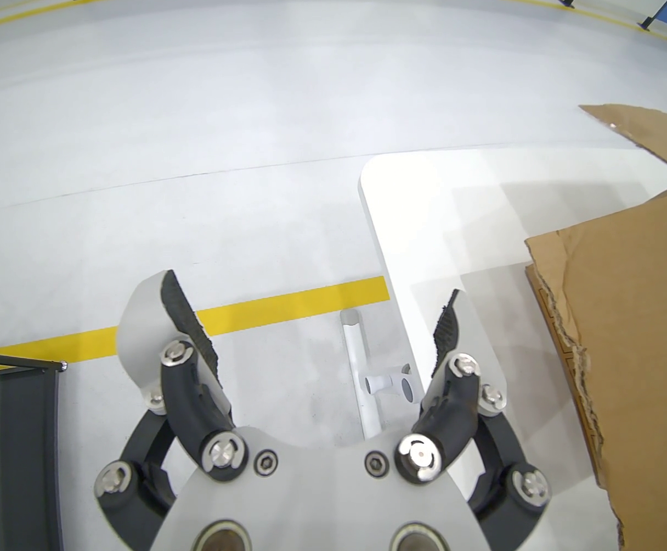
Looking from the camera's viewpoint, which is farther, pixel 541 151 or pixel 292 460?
pixel 541 151

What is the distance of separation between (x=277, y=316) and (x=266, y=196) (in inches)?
20.21

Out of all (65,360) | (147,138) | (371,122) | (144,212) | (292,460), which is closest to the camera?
(292,460)

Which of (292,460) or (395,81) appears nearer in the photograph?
(292,460)

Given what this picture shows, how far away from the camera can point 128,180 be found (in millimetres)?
1039

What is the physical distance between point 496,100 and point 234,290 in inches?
72.50

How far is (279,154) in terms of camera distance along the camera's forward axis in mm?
1190

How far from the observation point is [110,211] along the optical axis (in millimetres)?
979

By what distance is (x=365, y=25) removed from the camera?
1.69 meters

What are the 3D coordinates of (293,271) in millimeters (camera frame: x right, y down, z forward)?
(-150, -16, 992)

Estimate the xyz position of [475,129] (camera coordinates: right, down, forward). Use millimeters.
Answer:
(768, -790, 1437)

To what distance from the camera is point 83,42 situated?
4.364ft

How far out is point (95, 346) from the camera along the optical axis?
31.50 inches

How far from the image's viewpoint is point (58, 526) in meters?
0.56

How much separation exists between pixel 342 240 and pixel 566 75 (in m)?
2.28

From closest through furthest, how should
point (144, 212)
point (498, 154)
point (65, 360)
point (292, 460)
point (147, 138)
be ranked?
point (292, 460)
point (498, 154)
point (65, 360)
point (144, 212)
point (147, 138)

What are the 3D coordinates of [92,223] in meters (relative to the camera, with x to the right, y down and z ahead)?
(-0.947, -0.207, 0.950)

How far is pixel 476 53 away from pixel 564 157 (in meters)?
1.98

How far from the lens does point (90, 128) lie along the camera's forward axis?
1.11 m

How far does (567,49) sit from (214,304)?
10.660ft

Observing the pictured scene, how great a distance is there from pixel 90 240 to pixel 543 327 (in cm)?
133.8

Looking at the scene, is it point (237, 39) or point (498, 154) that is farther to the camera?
point (237, 39)

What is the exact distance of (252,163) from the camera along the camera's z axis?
1.15 meters
